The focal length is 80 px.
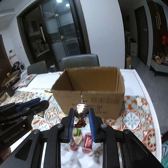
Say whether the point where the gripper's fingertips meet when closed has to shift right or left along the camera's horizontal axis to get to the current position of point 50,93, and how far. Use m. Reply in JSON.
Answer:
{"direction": "left", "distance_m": 0.069}

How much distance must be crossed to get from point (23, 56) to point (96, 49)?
181.7 cm

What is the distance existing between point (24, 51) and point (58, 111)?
6.575 ft

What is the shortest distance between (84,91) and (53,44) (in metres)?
1.593

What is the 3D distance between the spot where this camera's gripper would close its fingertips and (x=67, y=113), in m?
0.225

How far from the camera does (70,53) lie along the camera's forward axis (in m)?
1.491

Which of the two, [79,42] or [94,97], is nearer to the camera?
[94,97]

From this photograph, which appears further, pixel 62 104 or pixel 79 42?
pixel 79 42

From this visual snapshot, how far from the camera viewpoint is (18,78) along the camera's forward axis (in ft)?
2.337

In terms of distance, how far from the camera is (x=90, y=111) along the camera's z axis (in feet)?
0.339

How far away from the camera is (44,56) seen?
2.174 m

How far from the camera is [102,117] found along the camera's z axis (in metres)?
0.281

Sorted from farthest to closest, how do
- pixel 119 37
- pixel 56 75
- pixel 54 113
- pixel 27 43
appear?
pixel 27 43, pixel 119 37, pixel 56 75, pixel 54 113

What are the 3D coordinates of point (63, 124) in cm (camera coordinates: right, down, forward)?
(-2.1, 4.3, 7.4)

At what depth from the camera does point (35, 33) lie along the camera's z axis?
1890mm

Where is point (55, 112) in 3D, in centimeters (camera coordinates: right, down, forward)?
(-13.8, 13.9, 34.9)

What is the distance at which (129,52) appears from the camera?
2.784 meters

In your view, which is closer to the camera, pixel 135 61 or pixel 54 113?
pixel 54 113

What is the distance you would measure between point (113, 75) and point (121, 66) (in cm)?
117.6

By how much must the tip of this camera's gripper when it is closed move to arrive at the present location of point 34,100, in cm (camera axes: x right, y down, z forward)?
(-9.8, -1.1, 1.3)

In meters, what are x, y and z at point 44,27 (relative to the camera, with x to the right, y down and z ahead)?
(-0.781, -1.170, 1.189)

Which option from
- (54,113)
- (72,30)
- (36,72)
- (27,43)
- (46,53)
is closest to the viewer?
(54,113)

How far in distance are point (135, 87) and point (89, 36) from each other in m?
1.086

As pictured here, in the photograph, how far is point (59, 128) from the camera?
0.067m

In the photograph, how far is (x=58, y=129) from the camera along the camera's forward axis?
0.065 m

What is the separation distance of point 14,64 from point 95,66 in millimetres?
2197

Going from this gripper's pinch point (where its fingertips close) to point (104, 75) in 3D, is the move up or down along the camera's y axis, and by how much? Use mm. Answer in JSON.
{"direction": "up", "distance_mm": 78}
